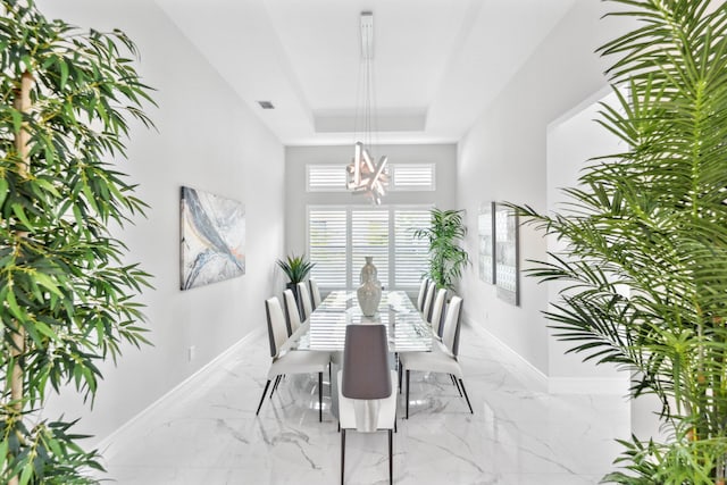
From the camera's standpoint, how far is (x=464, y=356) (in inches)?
179

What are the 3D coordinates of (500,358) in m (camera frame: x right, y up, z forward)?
(1.56, -1.32, 4.39)

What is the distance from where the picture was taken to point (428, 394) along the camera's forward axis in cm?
340

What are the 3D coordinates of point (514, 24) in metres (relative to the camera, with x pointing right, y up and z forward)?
(1.25, 1.81, 3.20)

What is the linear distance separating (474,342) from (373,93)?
366 centimetres

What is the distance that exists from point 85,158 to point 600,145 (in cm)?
379

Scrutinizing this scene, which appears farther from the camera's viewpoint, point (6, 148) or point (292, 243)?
point (292, 243)

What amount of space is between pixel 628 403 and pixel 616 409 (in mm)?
163

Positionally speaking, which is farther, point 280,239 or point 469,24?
point 280,239

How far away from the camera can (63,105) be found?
1133 millimetres

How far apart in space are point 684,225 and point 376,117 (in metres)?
5.51

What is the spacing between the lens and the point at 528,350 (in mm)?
3861

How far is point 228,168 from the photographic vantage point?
14.6ft

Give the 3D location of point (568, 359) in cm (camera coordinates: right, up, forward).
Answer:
(181, -103, 341)

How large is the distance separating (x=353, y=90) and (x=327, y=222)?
2575 mm

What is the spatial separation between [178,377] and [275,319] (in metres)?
1.05

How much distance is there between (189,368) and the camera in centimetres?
345

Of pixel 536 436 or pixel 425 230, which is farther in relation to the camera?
pixel 425 230

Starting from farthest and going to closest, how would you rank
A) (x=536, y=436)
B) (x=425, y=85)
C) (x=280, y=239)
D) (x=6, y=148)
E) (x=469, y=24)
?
(x=280, y=239) → (x=425, y=85) → (x=469, y=24) → (x=536, y=436) → (x=6, y=148)

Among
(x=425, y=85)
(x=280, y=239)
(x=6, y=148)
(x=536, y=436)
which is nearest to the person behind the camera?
(x=6, y=148)

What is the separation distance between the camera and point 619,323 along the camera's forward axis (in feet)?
4.14

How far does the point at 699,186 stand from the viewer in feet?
3.46

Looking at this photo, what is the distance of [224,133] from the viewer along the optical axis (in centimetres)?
428
